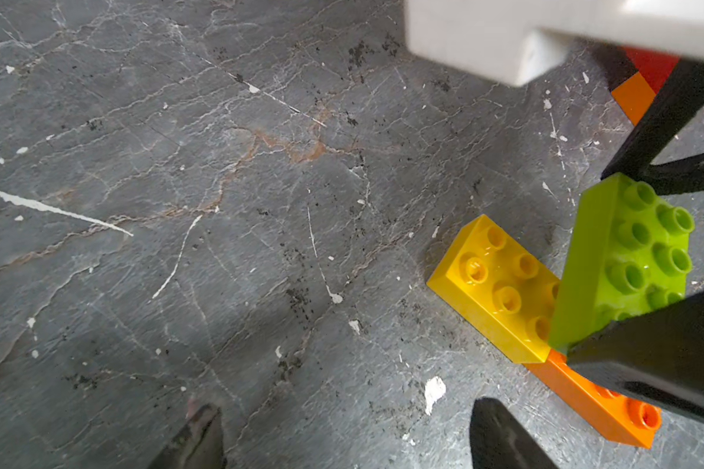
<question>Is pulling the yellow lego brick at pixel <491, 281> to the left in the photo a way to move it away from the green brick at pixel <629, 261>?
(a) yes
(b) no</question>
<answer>a</answer>
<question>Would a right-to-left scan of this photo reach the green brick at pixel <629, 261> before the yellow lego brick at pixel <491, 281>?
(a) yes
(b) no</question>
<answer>a</answer>
